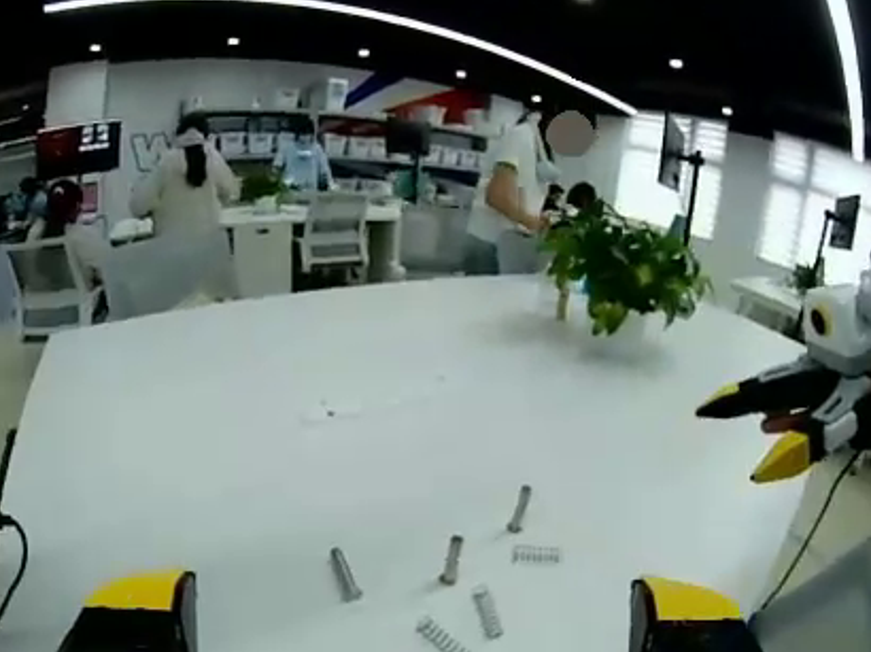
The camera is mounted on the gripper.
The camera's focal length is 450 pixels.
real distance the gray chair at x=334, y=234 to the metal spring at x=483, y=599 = 304.9 cm.
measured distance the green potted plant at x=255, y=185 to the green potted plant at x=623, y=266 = 334.2 cm.
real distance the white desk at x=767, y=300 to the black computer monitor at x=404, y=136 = 353.7 cm.
